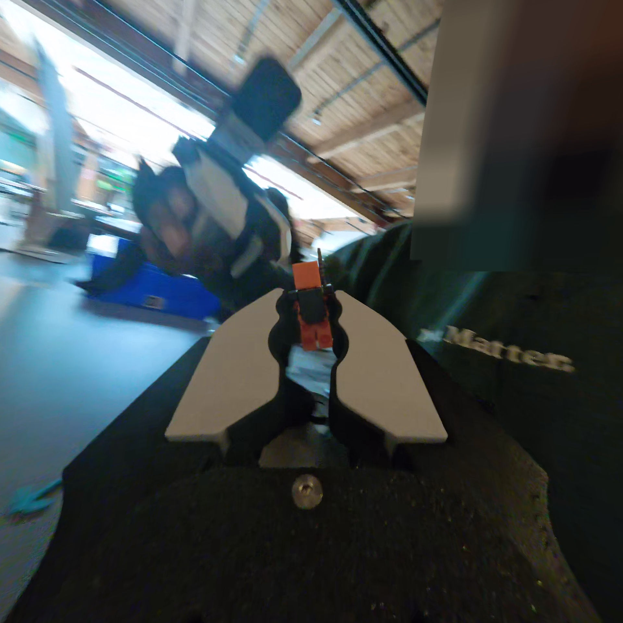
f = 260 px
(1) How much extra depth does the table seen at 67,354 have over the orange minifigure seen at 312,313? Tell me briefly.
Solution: Roughly 0.187 meters.
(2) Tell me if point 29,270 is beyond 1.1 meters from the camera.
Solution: No.
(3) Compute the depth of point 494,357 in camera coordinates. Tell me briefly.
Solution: That's 0.221 meters.
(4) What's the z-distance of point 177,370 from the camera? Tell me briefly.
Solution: Somewhere near 0.079 meters.
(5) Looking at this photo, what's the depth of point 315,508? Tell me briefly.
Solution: The depth is 0.047 meters.
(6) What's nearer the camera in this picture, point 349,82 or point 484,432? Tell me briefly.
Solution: It looks like point 484,432 is nearer.
